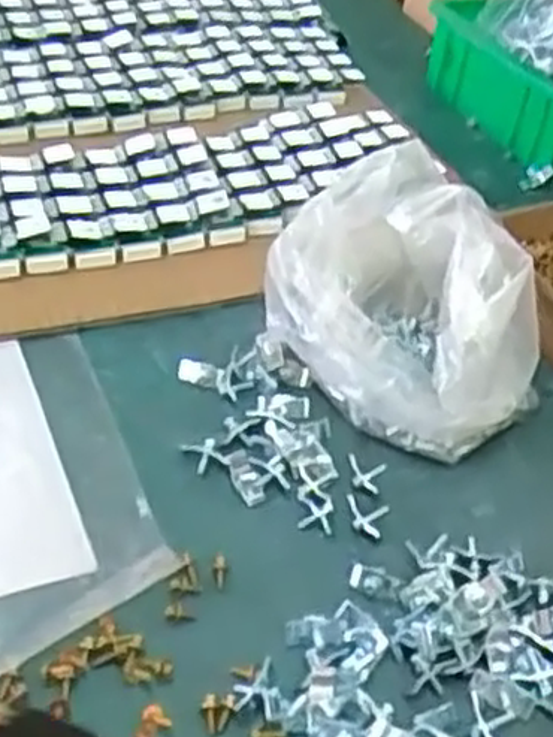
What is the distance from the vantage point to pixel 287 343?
0.536 meters

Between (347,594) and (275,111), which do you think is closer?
(347,594)

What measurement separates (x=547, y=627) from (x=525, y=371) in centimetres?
12.4

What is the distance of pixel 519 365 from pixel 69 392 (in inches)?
8.71

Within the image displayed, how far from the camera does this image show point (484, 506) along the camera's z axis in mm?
496

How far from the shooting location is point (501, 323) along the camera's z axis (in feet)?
1.675

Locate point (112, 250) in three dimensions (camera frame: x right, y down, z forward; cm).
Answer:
(-9.3, -6.7, 58.9)

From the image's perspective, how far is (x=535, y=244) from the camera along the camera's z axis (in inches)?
24.43

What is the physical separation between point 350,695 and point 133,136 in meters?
0.387

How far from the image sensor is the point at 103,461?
499 mm

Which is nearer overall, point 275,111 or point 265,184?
point 265,184

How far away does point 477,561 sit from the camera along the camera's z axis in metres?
0.466

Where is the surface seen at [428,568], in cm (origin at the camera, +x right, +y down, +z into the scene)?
(6.6, 8.7, 46.1)

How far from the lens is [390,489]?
1.629 feet

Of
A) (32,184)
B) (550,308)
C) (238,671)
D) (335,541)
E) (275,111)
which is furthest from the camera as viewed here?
(275,111)

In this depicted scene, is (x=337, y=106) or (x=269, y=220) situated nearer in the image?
(x=269, y=220)

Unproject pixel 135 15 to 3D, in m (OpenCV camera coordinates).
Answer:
(-0.111, -0.274, 0.791)

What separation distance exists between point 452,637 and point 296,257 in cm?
20.8

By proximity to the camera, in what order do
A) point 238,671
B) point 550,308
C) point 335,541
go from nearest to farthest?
point 238,671, point 335,541, point 550,308

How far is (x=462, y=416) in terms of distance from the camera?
501 millimetres

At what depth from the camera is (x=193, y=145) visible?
25.66 inches

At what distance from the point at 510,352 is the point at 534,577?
0.109 m

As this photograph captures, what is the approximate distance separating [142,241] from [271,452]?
16.6 cm
